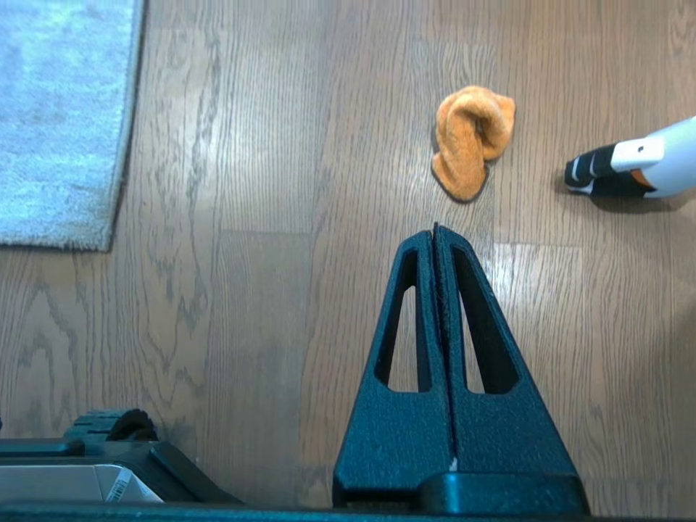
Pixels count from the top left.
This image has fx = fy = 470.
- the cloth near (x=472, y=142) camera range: 60.7cm
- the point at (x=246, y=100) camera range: 68.9cm
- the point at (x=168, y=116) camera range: 69.5cm
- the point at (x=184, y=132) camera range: 69.0cm
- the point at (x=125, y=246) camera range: 67.7cm
